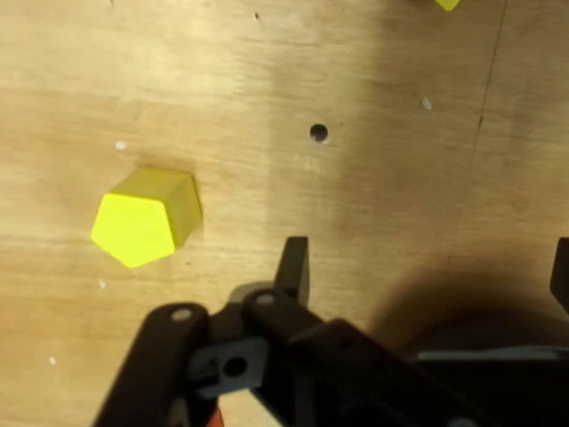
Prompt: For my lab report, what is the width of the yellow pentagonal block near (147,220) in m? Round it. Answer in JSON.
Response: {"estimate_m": 0.06}

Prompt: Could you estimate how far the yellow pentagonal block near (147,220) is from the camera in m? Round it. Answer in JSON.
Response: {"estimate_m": 0.21}

